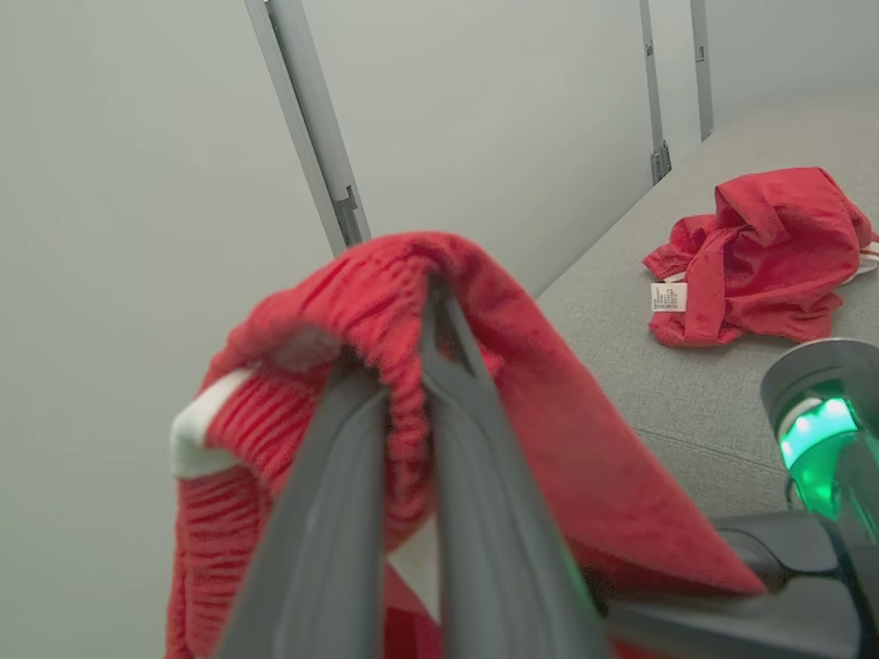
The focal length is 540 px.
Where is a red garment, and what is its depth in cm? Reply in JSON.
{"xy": [764, 254], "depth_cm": 44.5}
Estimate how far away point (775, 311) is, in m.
0.430
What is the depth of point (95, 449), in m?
0.536
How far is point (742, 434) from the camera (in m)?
0.391
